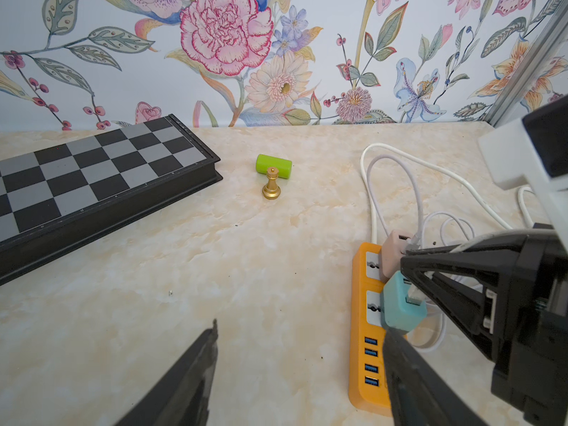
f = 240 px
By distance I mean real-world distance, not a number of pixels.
Operator: Point (513, 80) and point (332, 108): distance? Round it.
Robot: In the real scene, point (513, 80) and point (332, 108) are separated by 53 centimeters, point to point.
Operator: which one is more distant point (171, 407) or point (194, 334)
Robot: As for point (171, 407) and point (194, 334), the farther away is point (194, 334).
Operator: Give me the direct distance from point (513, 326) to point (259, 216). Round it.
Robot: A string stretched from point (513, 326) to point (259, 216) would measure 29 centimeters.
Operator: Measure how far point (393, 206) and point (194, 334) are from each other. Round it.
Robot: Measured point to point, point (393, 206) and point (194, 334) are 33 centimeters apart.
Operator: which of point (393, 206) and point (513, 80) does the camera see from farther away
Robot: Between point (393, 206) and point (513, 80), the greater distance from the camera belongs to point (513, 80).
Operator: Quick one: depth of point (332, 108)? Round it.
Robot: By my estimate, point (332, 108) is 56 centimeters from the camera.
Operator: Estimate the distance from the camera to point (513, 326). Round it.
Robot: The distance between the camera and point (513, 326) comes out to 12 centimeters.
Operator: How far off is point (259, 216) from whoever took this picture? Round it.
Robot: The camera is separated from point (259, 216) by 36 centimeters.
